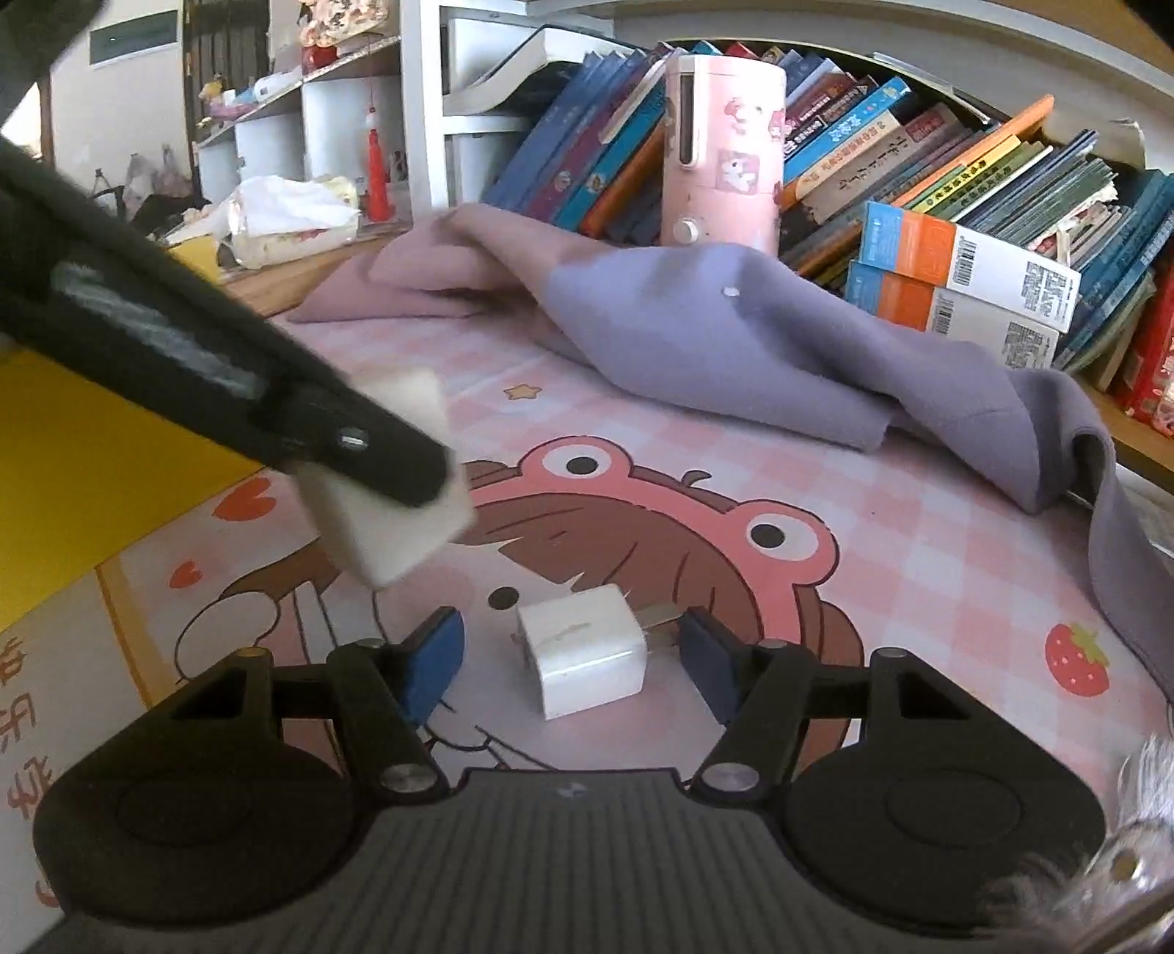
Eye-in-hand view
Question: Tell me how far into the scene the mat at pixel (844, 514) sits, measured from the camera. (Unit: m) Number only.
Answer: 0.209

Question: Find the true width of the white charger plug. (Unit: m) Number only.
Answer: 0.030

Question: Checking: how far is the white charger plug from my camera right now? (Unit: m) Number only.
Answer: 0.130

